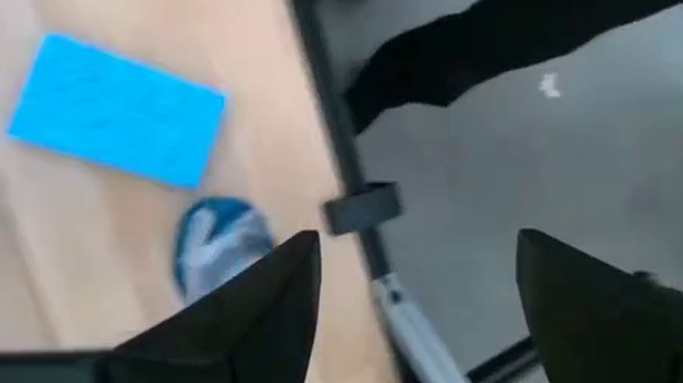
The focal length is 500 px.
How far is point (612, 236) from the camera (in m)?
1.72
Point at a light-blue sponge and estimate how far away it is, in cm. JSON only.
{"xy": [109, 110], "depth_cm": 29.2}
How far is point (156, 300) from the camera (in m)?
0.32
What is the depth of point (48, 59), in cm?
27.8
